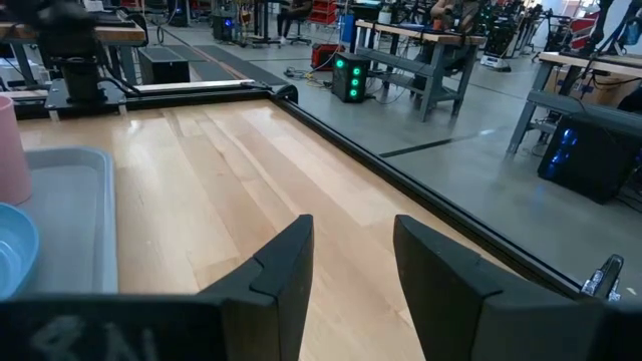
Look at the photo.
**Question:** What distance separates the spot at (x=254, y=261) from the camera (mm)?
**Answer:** 73 mm

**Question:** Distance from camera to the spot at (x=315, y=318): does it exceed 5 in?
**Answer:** yep

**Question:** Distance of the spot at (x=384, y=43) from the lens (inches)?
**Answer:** 159.4 in

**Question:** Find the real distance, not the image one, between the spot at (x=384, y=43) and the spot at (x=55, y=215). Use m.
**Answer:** 4.239 m

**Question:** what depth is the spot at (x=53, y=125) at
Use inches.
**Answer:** 21.7 in

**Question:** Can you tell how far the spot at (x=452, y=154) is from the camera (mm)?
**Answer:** 2762 mm

